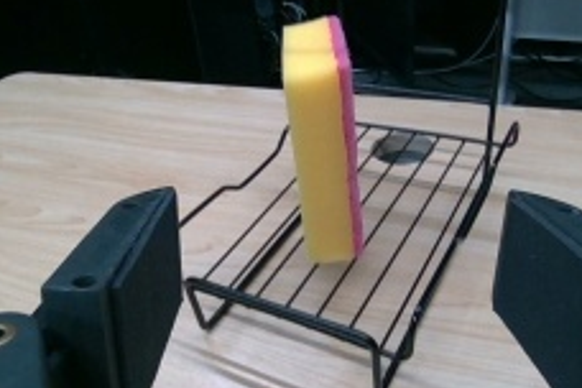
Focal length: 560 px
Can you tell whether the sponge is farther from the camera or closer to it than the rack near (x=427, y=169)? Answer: closer
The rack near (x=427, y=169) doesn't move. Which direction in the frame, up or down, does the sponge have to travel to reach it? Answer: down
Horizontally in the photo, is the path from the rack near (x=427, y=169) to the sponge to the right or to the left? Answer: left
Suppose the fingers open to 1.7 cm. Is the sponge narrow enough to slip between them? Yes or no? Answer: no
